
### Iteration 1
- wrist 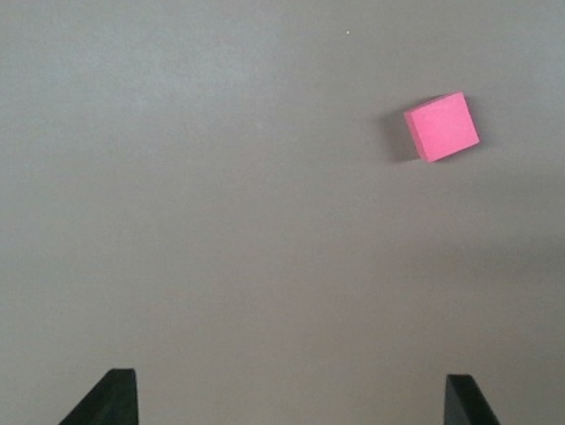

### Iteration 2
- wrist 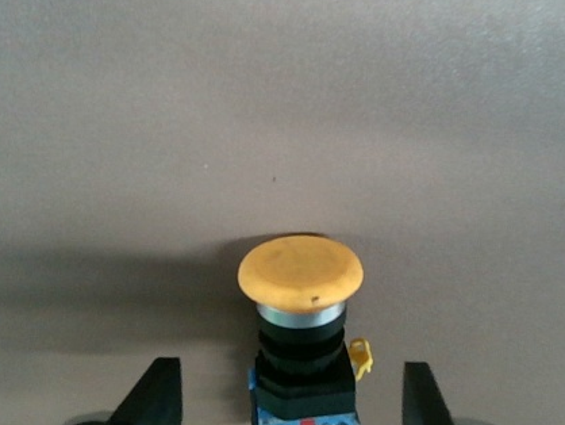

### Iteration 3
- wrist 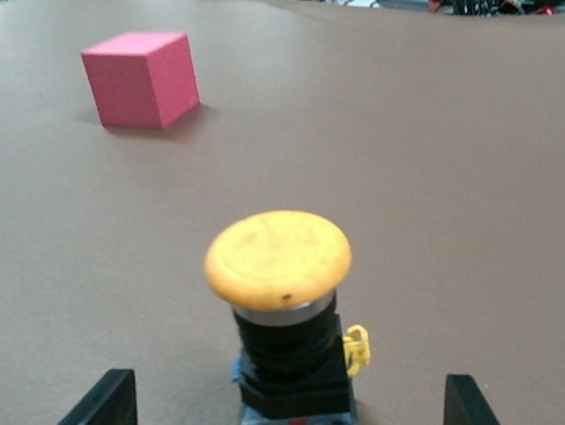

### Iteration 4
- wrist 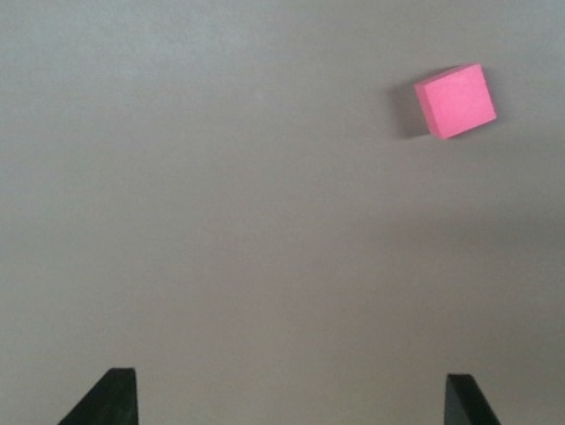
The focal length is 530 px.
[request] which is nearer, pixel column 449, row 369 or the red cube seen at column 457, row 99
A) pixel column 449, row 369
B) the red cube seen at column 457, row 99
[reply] B
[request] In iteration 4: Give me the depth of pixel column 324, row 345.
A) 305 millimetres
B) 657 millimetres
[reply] B
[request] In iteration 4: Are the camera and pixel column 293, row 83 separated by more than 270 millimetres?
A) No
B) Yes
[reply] B
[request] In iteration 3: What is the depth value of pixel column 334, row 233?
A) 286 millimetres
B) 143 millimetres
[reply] B
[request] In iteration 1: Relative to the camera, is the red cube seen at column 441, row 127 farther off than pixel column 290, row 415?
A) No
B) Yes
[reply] A
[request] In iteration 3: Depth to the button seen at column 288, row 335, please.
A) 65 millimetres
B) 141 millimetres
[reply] B
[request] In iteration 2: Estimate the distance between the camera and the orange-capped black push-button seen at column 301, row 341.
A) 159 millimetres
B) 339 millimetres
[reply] A
